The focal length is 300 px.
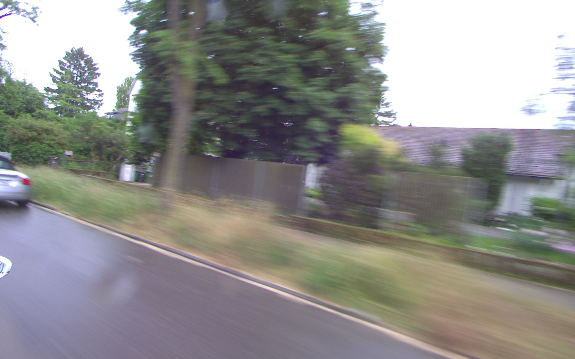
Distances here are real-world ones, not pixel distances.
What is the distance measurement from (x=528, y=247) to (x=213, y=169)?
9.90 metres

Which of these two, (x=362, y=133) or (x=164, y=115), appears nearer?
(x=362, y=133)

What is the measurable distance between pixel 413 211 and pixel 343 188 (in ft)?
6.49

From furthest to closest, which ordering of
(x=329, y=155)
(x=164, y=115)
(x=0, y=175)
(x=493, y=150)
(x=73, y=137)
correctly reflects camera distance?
(x=73, y=137)
(x=493, y=150)
(x=329, y=155)
(x=164, y=115)
(x=0, y=175)

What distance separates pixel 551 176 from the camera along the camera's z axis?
1636 centimetres

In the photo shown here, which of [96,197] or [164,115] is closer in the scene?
[96,197]

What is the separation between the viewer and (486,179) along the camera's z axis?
54.6ft

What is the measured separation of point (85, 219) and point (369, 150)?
7.80 metres

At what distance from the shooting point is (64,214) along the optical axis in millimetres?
7843

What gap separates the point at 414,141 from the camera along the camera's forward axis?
24.2m

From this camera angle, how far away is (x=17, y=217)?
6949 mm

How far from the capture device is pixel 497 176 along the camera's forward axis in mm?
16673

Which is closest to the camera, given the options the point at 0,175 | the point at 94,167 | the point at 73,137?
the point at 0,175

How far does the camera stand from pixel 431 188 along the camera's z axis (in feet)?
24.9

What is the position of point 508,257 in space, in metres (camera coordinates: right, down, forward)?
(4.78, 1.46, 6.41)

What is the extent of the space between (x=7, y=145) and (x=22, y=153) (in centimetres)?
540

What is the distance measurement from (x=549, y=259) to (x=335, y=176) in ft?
18.6

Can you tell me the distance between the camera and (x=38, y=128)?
22597 mm

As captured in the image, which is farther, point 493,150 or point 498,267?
point 493,150

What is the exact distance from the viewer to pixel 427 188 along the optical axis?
8.17 metres

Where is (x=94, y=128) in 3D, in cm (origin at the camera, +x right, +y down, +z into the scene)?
(-1412, -410, 2142)

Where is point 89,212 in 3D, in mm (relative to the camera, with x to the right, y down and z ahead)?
(-5252, 641, 7774)

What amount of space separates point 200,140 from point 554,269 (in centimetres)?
1694
